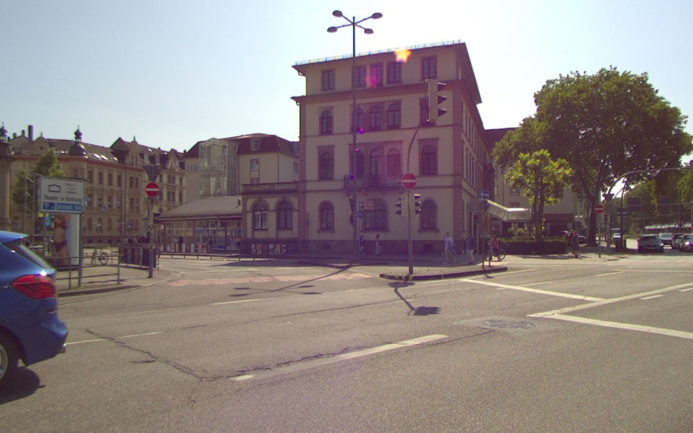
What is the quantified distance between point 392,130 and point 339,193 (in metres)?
6.62

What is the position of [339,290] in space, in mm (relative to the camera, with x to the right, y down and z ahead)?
(-194, 2060, 14364)

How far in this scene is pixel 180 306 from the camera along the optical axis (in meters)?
11.4

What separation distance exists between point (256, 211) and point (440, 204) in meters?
17.1

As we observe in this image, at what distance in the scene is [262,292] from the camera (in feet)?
46.1

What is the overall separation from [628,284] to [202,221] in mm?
49169

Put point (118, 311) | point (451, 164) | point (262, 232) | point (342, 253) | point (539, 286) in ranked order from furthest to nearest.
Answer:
point (262, 232), point (342, 253), point (451, 164), point (539, 286), point (118, 311)

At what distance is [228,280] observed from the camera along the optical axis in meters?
18.8

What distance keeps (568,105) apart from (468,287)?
4681 cm

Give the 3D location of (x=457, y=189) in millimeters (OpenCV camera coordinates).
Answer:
(8499, -1971, 38478)

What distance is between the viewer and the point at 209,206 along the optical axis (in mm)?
57058

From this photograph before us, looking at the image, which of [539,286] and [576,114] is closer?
[539,286]

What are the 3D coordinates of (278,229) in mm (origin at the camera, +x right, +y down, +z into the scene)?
(-6138, 1113, 44486)

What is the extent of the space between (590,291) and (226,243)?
43750mm

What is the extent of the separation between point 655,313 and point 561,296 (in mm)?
2794

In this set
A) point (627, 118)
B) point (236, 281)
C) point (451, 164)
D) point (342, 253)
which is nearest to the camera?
point (236, 281)

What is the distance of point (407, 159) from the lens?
39.9 metres

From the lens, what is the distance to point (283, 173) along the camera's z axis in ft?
251

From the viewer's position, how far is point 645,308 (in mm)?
9563

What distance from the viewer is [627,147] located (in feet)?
167

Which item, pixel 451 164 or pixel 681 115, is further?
pixel 681 115

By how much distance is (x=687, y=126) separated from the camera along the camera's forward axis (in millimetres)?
50023

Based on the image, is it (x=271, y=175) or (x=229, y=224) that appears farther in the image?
(x=271, y=175)
